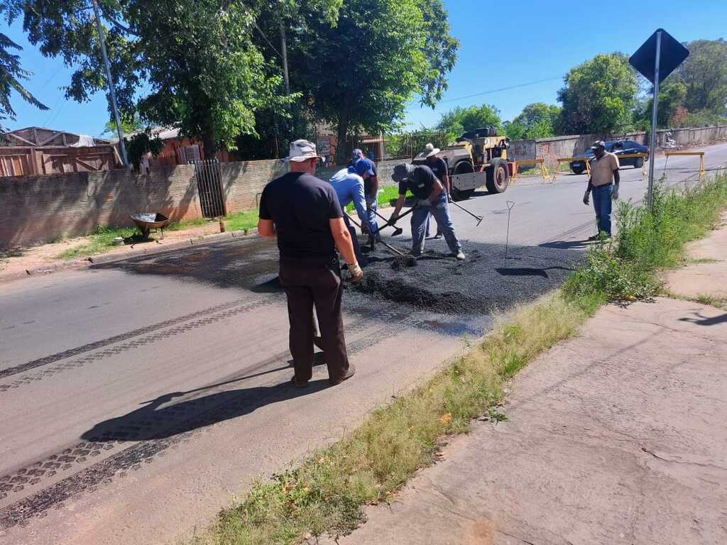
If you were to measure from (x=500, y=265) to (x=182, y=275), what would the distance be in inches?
206

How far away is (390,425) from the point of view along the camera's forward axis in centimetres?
311

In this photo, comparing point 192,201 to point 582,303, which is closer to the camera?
point 582,303

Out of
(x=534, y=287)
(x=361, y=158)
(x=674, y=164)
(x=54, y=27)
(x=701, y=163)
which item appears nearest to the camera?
(x=534, y=287)

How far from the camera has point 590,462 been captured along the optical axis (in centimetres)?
276

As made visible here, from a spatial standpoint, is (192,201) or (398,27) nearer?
(192,201)

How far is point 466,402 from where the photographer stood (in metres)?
3.39

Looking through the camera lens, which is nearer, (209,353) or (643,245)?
(209,353)

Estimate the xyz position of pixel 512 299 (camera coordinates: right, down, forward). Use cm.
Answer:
(174, 31, 581)

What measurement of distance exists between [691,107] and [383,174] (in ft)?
226

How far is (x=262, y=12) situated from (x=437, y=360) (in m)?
18.5

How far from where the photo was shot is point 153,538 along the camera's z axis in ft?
8.09

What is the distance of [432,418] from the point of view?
127 inches

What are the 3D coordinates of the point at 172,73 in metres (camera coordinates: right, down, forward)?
(-5.72, -5.97, 14.95)

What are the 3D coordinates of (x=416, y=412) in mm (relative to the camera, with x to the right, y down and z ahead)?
(348, 923, 3281)

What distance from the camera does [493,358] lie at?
405cm

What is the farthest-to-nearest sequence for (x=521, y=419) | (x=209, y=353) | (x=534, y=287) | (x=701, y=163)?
(x=701, y=163) → (x=534, y=287) → (x=209, y=353) → (x=521, y=419)

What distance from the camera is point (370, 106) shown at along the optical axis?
2220 cm

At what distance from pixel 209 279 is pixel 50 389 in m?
3.78

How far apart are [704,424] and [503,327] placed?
191 centimetres

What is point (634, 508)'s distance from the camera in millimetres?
2389

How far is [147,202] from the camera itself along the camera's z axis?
1412 centimetres

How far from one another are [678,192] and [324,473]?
38.9 ft
